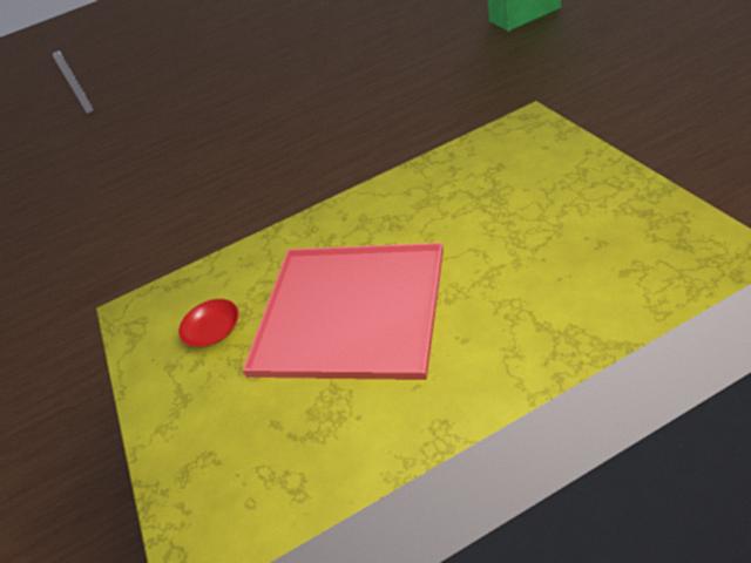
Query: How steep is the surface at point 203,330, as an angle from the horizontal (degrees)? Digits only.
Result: 1
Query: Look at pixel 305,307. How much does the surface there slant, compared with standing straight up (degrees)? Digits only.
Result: 90
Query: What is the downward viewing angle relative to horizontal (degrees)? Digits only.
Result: 44
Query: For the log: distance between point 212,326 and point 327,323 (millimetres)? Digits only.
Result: 169
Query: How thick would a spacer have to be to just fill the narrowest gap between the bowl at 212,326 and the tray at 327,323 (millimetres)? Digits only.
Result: 33
